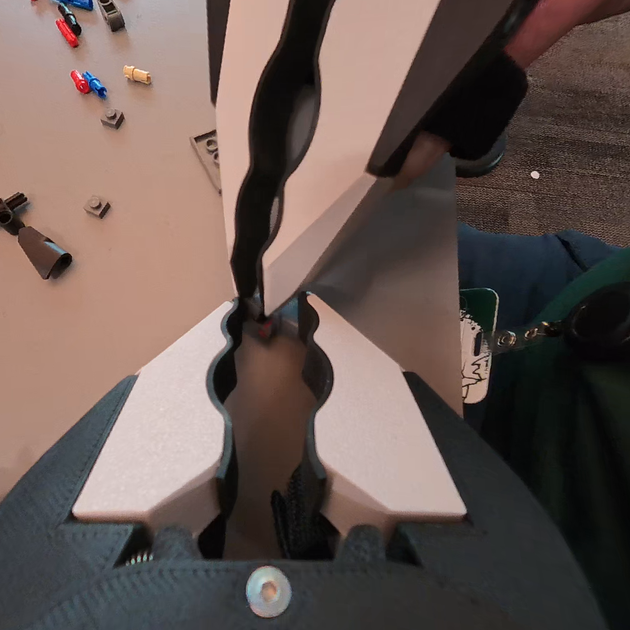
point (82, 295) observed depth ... 5.6in.
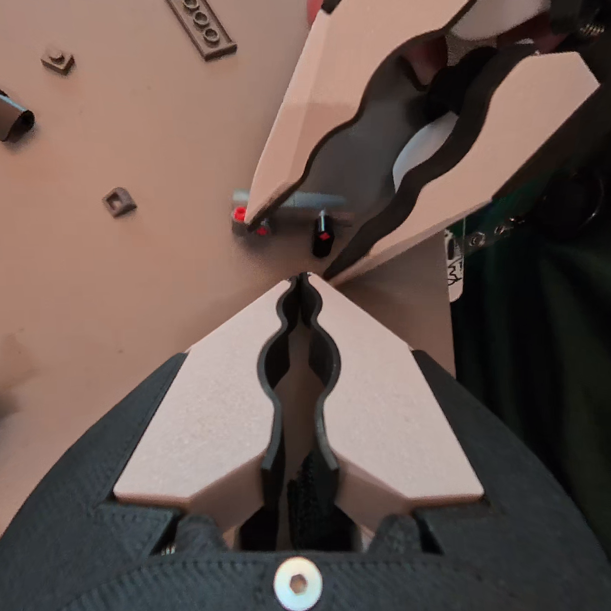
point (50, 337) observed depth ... 5.0in.
